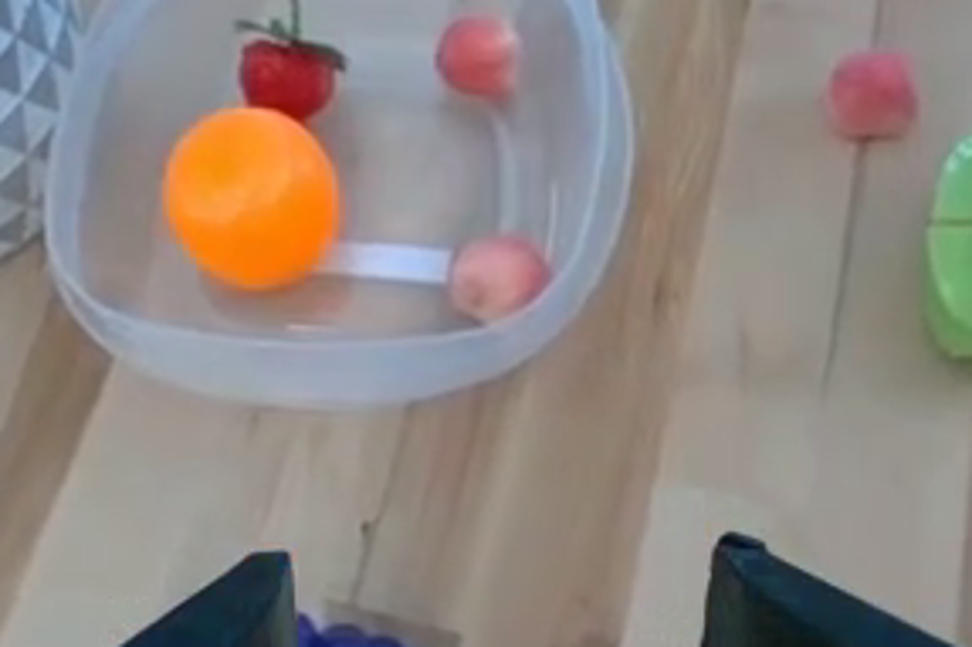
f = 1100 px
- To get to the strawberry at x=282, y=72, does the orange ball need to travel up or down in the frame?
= up
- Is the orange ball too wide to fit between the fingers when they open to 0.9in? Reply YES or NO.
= YES.
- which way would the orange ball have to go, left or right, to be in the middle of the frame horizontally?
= right
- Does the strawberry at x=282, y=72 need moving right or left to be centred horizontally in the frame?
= right
